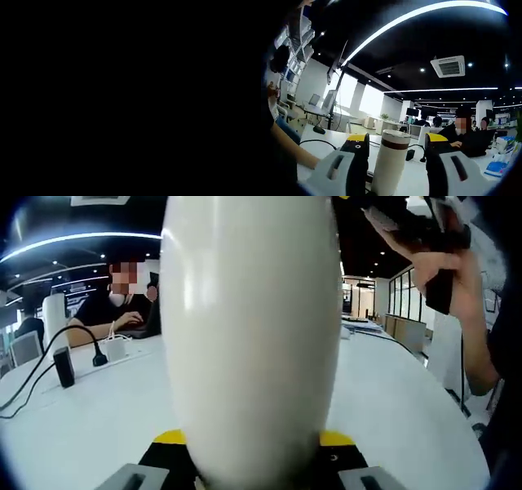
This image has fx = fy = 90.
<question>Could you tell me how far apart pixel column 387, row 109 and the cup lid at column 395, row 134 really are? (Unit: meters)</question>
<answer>6.3 m.</answer>
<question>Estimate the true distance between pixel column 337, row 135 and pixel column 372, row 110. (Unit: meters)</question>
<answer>5.1 m.</answer>
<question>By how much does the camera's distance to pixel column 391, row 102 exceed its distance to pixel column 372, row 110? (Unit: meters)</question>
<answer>1.2 m.</answer>
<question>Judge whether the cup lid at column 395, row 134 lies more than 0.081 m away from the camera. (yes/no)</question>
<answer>Yes.</answer>
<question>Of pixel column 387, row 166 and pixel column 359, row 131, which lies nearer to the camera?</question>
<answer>Pixel column 387, row 166.</answer>
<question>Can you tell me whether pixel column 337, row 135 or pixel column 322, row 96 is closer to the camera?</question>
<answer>Pixel column 337, row 135.</answer>
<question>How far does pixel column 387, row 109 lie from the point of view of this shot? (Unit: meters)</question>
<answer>6.3 m.</answer>
